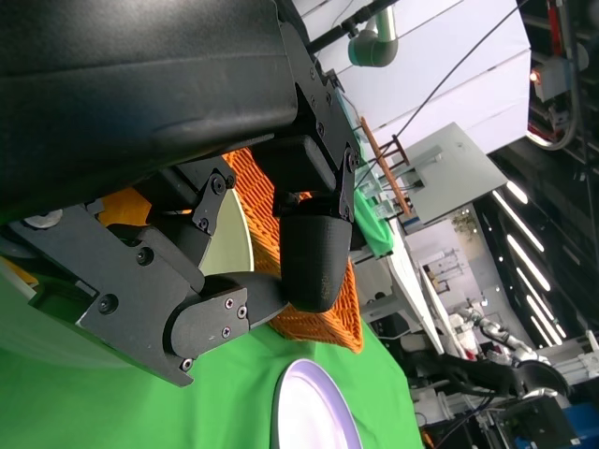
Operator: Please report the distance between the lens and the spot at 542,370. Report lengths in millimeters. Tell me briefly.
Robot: Somewhere near 1876 millimeters.
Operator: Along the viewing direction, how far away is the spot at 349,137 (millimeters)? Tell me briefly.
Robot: About 138 millimeters from the camera.
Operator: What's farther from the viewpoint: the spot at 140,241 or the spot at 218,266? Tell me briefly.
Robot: The farther one is the spot at 218,266.
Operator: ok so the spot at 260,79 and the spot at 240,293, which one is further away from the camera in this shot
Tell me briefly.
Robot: It's the spot at 240,293.
